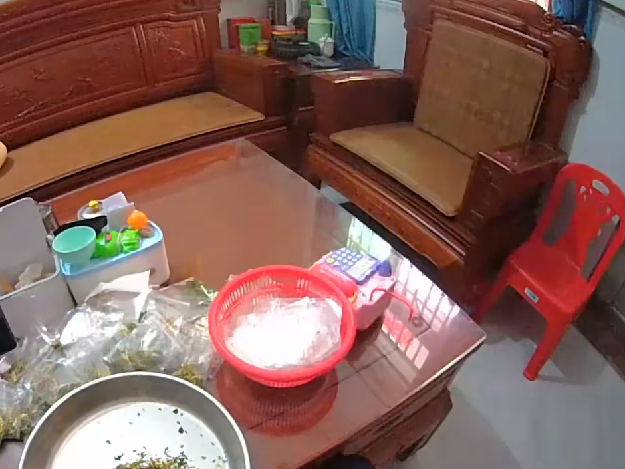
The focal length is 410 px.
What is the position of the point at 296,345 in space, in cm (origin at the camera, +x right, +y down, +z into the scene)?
(-2.2, 16.8, 60.9)

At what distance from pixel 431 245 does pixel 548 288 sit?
49.7 centimetres

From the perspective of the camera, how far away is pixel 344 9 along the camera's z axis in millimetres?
2161

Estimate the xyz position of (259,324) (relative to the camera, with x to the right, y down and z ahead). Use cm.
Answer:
(-8.5, 14.6, 65.0)

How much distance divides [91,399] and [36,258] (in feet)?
1.194

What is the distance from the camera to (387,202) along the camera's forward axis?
1.530m

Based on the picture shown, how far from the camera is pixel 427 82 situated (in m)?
1.850

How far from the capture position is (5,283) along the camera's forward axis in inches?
25.06

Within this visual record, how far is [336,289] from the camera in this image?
2.217 feet

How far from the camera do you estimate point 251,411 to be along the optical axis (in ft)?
2.005

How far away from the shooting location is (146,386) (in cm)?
54.5

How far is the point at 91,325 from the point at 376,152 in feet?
4.284

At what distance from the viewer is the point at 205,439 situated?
1.715 feet

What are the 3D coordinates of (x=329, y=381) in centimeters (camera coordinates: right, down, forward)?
(3.9, 26.7, 72.0)

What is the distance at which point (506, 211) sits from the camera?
124.4 cm
